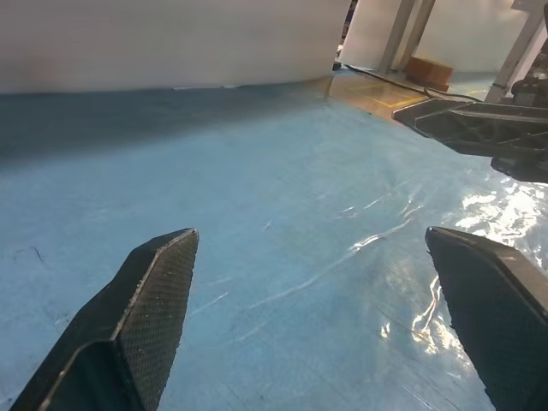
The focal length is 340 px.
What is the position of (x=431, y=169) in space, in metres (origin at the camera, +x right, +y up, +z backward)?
(0.212, 0.054, -0.463)

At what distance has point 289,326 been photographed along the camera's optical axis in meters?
0.203

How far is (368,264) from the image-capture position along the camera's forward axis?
0.876ft

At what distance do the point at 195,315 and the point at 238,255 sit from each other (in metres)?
0.061

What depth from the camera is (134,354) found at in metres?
0.064

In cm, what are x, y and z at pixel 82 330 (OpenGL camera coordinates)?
(-3.6, -2.2, -6.1)

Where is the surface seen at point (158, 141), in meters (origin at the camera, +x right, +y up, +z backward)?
(-0.134, 0.077, -0.383)

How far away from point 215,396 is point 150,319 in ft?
0.367

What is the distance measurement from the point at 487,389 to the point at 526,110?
0.159m

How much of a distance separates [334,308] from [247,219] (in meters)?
0.107

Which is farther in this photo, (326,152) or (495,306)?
(326,152)

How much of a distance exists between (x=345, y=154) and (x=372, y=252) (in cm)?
20.3

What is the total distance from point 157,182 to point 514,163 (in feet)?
0.888

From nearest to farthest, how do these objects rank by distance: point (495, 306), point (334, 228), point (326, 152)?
1. point (495, 306)
2. point (334, 228)
3. point (326, 152)

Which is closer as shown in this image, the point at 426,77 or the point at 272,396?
the point at 272,396

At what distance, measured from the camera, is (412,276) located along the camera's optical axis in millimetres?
264

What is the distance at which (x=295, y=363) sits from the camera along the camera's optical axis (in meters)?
0.183

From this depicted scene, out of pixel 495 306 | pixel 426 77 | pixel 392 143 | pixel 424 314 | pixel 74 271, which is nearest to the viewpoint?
pixel 495 306

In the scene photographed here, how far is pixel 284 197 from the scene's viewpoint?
12.96 inches

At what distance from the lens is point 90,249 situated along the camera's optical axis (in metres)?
0.225

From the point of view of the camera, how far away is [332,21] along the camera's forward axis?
793 mm

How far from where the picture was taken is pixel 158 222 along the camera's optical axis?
0.262m

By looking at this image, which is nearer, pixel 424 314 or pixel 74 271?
pixel 74 271
